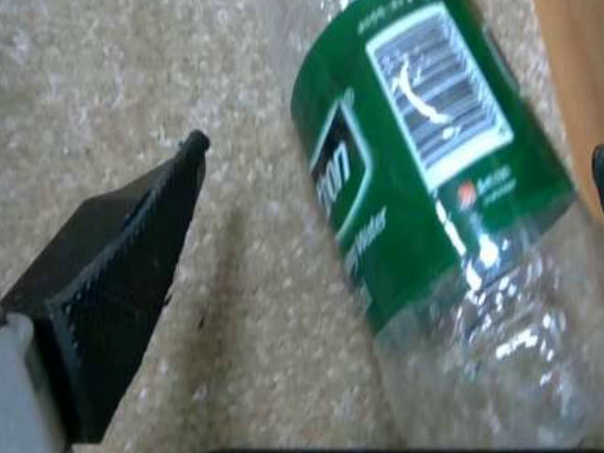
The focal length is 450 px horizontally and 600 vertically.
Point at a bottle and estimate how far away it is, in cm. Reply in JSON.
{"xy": [483, 274], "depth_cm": 9.1}
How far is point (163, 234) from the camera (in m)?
0.096
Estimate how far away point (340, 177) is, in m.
0.107
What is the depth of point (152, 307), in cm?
9.2
